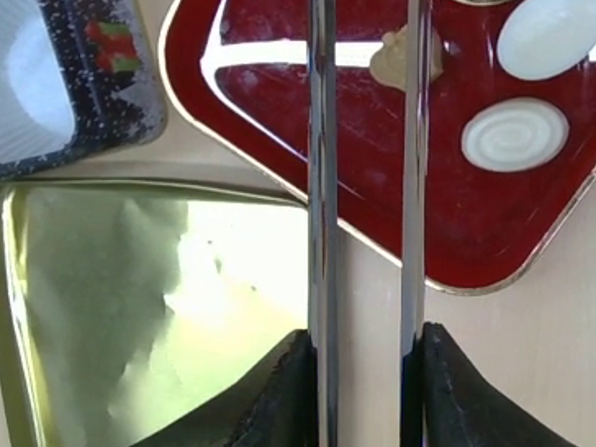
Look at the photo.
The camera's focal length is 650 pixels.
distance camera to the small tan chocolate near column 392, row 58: 23.6 cm
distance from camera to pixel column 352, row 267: 27.4 cm
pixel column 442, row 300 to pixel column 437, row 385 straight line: 16.4 cm
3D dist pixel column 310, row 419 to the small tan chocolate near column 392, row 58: 15.2 cm
